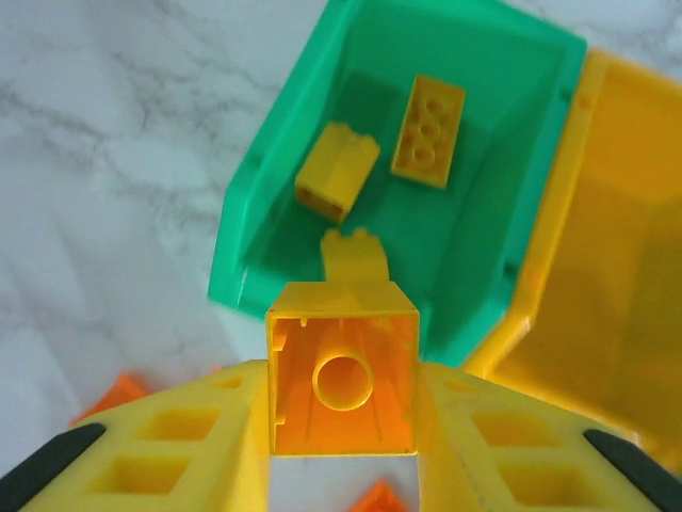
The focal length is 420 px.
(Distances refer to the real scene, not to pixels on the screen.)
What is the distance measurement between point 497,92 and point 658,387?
0.590 feet

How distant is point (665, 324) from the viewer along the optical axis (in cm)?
22.9

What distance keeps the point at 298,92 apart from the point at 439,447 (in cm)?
14.7

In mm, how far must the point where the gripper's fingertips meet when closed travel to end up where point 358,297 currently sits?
21

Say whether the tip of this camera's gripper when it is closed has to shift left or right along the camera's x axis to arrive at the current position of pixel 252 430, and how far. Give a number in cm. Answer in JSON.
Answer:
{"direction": "left", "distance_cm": 1.7}

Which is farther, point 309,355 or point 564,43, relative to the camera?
point 564,43

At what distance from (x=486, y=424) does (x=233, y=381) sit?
0.047 meters

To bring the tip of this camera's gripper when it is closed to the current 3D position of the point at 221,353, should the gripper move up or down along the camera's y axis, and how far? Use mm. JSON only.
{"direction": "down", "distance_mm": 24}

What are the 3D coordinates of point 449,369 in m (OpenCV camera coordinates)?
(0.023, 0.024, 0.086)

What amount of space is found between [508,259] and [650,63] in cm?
24.6

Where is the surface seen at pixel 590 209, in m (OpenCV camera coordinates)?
(0.161, -0.029, 0.265)

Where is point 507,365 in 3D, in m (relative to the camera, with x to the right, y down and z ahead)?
(0.096, 0.063, 0.237)

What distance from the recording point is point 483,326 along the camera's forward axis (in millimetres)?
171

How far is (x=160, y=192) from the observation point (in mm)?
237

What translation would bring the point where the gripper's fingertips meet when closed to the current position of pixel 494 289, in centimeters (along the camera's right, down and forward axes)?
(6.1, -1.6, 7.1)

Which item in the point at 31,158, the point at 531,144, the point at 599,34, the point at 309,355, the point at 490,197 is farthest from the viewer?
the point at 599,34

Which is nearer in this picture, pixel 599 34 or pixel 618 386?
pixel 618 386

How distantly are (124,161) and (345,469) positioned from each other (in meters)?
0.211

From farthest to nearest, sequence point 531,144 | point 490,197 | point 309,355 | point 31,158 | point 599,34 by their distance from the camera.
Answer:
1. point 599,34
2. point 31,158
3. point 490,197
4. point 531,144
5. point 309,355

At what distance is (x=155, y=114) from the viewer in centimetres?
24.6

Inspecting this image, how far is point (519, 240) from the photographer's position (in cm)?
17.2

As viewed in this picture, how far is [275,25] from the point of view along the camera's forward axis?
26.8cm

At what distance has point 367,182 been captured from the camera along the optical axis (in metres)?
0.250

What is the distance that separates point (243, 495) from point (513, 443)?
0.048 meters

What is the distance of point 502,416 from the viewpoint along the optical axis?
71mm

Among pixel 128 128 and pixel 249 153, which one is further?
pixel 128 128

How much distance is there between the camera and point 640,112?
210 millimetres
